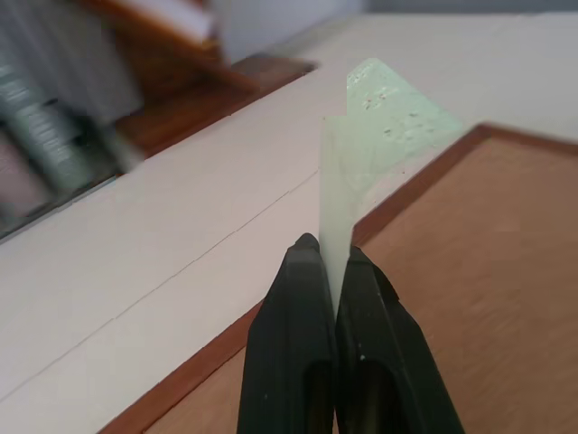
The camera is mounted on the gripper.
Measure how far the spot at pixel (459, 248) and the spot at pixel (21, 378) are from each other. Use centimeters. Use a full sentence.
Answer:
As the crow flies, the spot at pixel (459, 248) to the spot at pixel (21, 378) is 29.6 cm.
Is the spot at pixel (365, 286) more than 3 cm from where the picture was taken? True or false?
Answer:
True.
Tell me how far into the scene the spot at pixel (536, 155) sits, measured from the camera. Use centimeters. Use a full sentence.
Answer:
Measured from the camera, the spot at pixel (536, 155) is 28.0 cm away.
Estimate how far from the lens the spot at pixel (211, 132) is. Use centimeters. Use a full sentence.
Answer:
Measured from the camera, the spot at pixel (211, 132) is 45.5 cm away.
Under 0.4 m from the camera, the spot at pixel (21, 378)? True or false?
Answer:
True.
